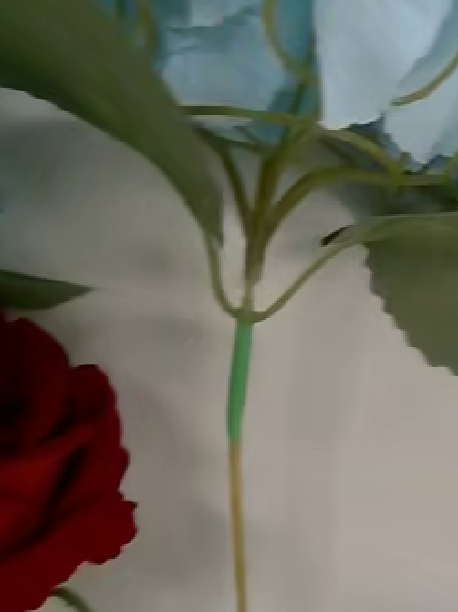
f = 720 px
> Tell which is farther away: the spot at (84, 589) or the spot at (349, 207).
spot at (84, 589)
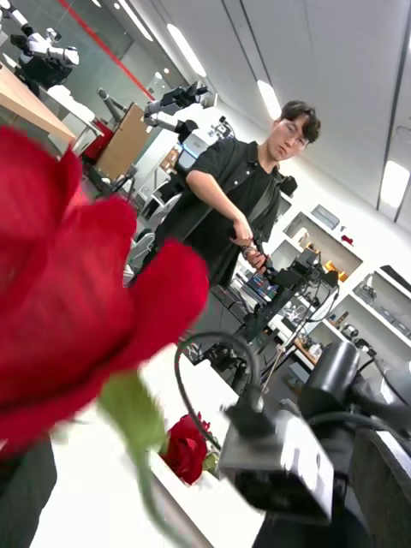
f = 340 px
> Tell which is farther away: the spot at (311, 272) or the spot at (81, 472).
spot at (311, 272)
